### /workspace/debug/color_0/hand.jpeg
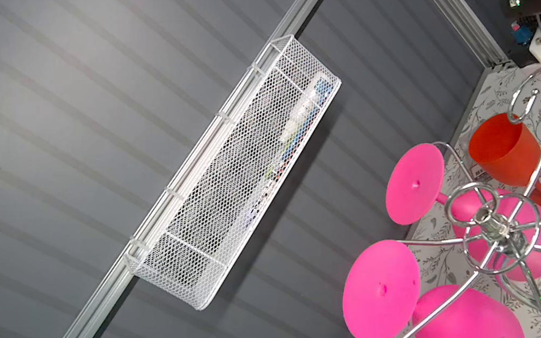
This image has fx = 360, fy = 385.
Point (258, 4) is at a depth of 66cm.
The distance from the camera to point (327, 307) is 73cm.
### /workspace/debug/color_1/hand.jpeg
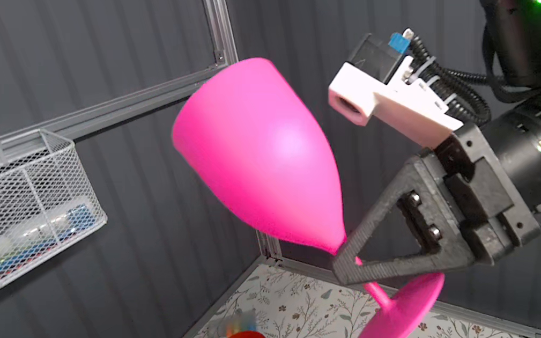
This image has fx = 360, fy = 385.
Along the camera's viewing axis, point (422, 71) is 23cm out.
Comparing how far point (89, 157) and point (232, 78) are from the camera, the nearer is point (232, 78).
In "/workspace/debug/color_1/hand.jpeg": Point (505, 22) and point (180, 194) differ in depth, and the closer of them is point (505, 22).
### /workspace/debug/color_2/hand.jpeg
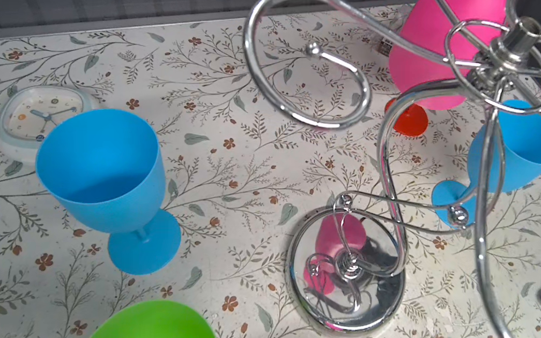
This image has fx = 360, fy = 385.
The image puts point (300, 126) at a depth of 54cm.
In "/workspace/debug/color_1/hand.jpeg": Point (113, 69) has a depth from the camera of 64cm.
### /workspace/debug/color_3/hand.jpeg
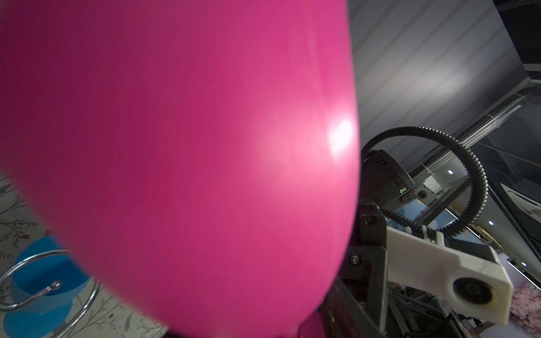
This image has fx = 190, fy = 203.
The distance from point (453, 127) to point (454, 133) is 2cm.
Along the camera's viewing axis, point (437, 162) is 56cm out.
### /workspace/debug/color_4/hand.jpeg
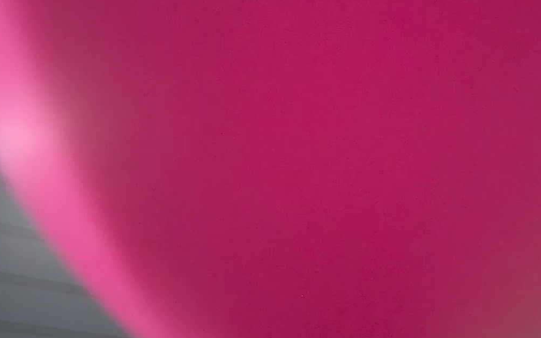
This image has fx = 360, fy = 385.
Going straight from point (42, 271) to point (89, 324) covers 9cm.
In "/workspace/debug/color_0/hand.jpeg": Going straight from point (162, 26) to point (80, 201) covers 28cm.
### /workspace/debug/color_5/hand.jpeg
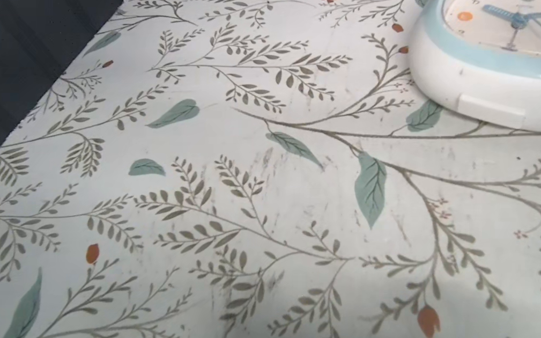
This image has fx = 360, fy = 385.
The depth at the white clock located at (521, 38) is 16cm.
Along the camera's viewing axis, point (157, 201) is 20cm out.
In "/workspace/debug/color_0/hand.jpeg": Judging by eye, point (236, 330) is 67cm from the camera.
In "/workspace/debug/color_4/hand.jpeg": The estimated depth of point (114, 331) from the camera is 56cm.
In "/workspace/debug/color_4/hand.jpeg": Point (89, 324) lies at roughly 55cm from the camera.
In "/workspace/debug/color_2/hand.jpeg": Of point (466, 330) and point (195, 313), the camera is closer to point (195, 313).
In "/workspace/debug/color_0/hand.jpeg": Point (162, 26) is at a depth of 61cm.
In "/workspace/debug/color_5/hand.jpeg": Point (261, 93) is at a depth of 23cm.
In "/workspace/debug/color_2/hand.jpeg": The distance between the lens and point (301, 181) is 49cm.
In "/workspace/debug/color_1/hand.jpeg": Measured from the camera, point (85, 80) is 61cm away.
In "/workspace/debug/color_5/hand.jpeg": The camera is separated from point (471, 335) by 12cm.
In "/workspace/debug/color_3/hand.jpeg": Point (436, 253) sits 14cm from the camera.
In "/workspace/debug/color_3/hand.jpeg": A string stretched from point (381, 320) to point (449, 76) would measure 62cm.
